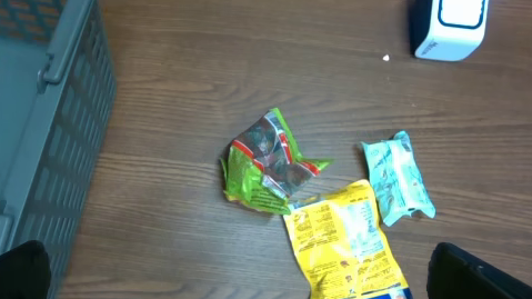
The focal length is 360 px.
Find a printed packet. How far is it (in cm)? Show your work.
Pixel: (268, 170)
Endpoints: (236, 137), (293, 194)
Apparent size = sqrt((293 - 236)^2 + (194 - 137)^2) = 81 px
Actual size ≈ 10.7 cm
Distance from the camera = focal length * actual size / apparent size = 360 * 10.7 / 81 = 47.6 cm
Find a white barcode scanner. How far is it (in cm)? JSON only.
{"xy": [450, 7], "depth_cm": 54.6}
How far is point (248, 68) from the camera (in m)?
0.566
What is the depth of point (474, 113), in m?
0.580
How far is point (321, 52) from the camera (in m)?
0.585
